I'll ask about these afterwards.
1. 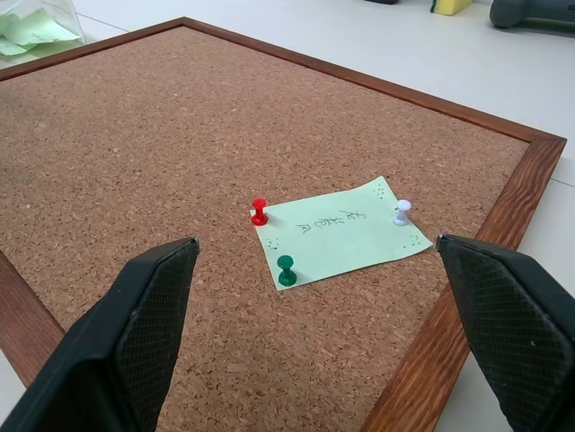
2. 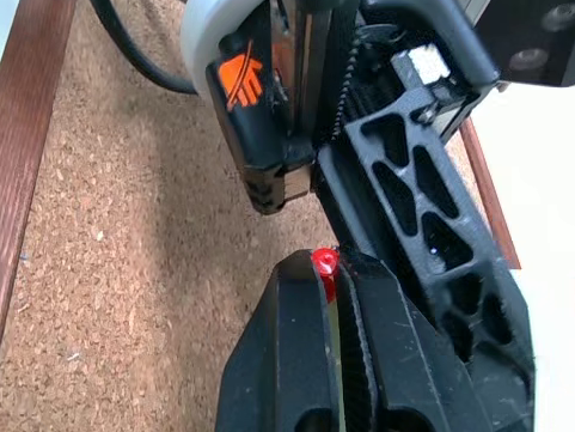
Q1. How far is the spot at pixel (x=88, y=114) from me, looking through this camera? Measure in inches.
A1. 6.5

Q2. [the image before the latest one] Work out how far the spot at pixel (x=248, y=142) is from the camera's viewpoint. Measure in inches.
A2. 9.0

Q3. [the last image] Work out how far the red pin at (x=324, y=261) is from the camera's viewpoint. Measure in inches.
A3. 3.6

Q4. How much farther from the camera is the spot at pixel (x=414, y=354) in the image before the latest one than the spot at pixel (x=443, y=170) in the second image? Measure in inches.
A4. 1.1

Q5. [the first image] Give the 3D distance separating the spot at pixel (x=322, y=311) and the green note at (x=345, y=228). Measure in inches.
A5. 1.8

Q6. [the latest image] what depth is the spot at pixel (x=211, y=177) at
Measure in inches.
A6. 7.3

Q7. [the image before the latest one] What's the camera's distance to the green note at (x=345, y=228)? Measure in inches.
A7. 6.8

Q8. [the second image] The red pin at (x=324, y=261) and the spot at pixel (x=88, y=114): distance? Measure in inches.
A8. 4.6

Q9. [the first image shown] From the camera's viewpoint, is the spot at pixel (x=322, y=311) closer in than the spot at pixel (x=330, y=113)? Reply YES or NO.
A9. YES

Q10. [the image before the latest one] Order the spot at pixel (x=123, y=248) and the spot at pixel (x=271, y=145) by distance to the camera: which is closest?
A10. spot at pixel (x=123, y=248)

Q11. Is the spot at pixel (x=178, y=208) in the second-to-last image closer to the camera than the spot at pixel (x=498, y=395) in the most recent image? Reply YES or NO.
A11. NO

